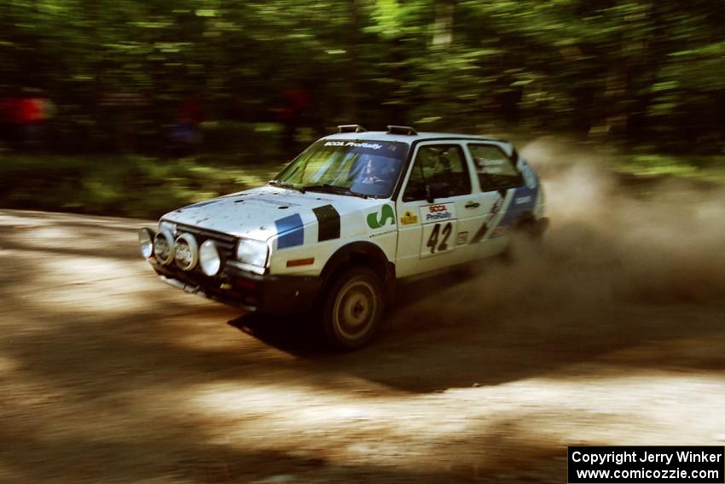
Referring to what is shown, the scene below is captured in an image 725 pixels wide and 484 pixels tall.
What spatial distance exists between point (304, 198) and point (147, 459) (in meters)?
2.74

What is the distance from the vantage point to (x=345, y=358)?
5.37m

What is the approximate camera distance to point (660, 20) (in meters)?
12.7

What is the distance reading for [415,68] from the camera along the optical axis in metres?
14.8

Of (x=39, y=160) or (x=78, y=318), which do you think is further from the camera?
(x=39, y=160)

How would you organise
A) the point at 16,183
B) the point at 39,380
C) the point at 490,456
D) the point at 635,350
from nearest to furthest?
the point at 490,456
the point at 39,380
the point at 635,350
the point at 16,183

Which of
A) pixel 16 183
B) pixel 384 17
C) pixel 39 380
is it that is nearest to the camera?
pixel 39 380

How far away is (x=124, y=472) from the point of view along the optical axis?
342cm

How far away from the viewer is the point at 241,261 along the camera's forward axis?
4.95m

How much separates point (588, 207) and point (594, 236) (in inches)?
70.0

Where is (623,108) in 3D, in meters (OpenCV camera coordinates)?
(5.61, -2.86, 13.60)

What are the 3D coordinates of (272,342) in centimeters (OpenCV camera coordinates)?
(-80, 90, 564)

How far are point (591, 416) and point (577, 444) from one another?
1.61 ft

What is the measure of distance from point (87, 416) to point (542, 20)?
1244cm

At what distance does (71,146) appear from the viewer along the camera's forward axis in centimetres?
1509

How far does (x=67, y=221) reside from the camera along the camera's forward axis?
9.46 meters

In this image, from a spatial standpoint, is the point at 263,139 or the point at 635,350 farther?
the point at 263,139

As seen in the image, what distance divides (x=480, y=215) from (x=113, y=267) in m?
4.29

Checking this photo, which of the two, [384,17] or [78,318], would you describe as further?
[384,17]

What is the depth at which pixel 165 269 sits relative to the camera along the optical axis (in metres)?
5.47

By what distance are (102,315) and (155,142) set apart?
1067 cm

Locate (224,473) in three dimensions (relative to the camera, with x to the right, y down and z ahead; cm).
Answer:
(-74, 124, 340)

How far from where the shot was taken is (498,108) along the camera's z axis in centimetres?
1451
